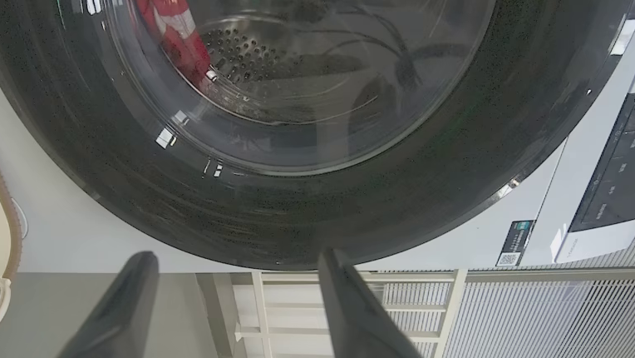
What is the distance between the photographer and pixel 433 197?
37.3 cm

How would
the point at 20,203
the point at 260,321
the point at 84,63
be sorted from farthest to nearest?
1. the point at 260,321
2. the point at 20,203
3. the point at 84,63

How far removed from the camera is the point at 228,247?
38.8cm

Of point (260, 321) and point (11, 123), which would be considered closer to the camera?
point (11, 123)

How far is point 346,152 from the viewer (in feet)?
1.240

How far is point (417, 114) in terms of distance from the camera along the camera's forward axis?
367 mm

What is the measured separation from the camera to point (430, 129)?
36.1 centimetres

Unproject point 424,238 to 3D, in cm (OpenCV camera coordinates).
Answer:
(9.4, 5.4, 38.6)

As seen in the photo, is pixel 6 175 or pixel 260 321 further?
pixel 260 321

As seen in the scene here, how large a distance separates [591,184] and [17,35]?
515 millimetres

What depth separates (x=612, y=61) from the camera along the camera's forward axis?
0.306 m

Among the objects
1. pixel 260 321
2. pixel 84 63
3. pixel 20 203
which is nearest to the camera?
pixel 84 63

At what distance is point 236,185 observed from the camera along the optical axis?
0.368m

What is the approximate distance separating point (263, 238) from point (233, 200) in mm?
48

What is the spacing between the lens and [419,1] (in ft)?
1.133

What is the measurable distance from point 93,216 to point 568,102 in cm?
44.6

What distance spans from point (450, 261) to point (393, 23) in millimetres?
259

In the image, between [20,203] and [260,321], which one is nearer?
[20,203]

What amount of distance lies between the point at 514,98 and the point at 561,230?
19.2cm

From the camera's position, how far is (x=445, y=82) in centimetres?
35.6

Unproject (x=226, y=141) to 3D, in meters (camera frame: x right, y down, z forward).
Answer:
(-0.088, -0.036, 0.384)

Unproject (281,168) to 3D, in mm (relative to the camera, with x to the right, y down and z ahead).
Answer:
(-34, -9, 374)

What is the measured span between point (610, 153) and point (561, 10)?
16.9cm
